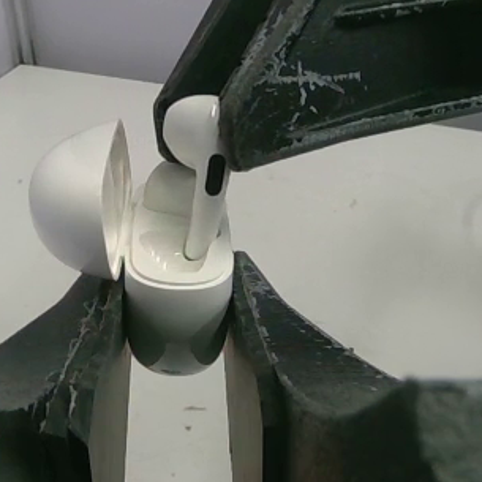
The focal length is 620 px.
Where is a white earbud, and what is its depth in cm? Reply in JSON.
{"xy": [190, 130], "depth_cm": 11.8}
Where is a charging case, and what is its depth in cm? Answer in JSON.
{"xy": [106, 231], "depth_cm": 11.5}
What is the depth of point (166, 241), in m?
0.123
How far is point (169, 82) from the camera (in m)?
0.131
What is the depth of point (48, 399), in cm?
6.4
